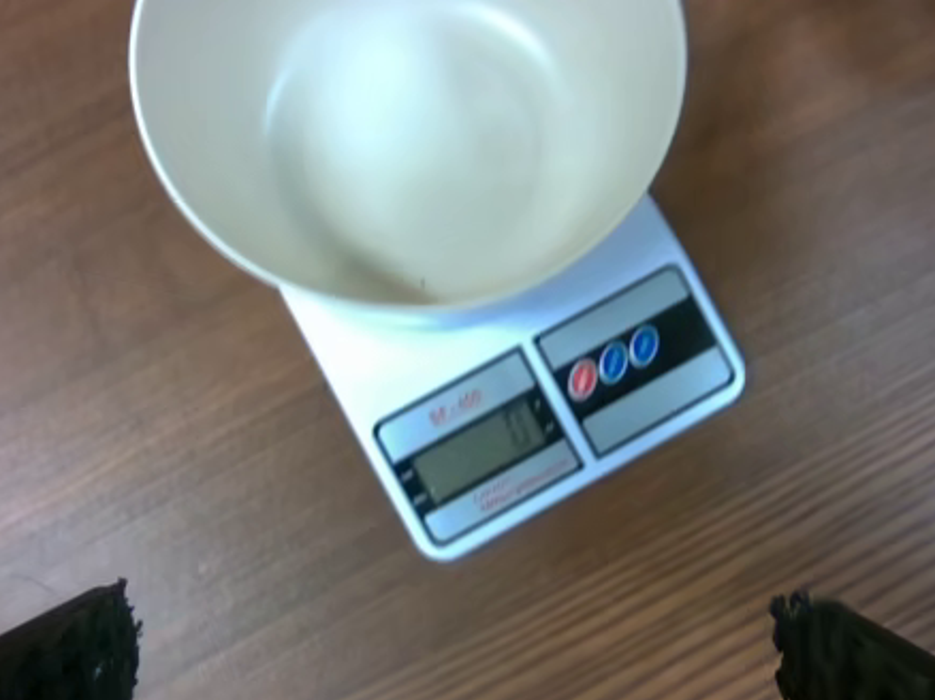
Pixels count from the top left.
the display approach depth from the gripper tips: 16.8 cm
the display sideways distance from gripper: 1.2 cm to the right
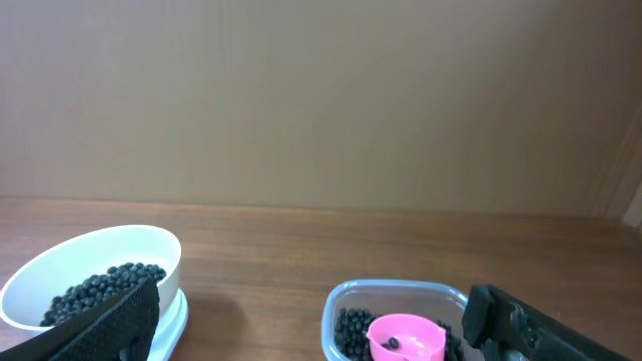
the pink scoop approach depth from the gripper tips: 17.1 cm
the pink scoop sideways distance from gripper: 10.7 cm to the right
